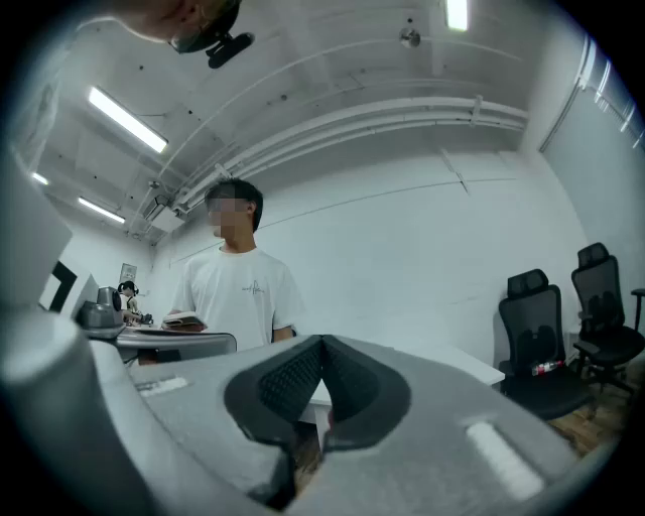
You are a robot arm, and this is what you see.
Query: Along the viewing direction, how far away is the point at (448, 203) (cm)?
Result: around 118cm
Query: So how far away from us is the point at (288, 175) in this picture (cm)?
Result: around 197cm
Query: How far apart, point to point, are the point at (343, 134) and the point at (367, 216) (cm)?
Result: around 94cm
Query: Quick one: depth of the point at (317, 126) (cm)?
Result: around 125cm
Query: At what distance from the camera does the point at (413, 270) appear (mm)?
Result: around 1131mm
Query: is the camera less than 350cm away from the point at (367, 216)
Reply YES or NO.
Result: YES
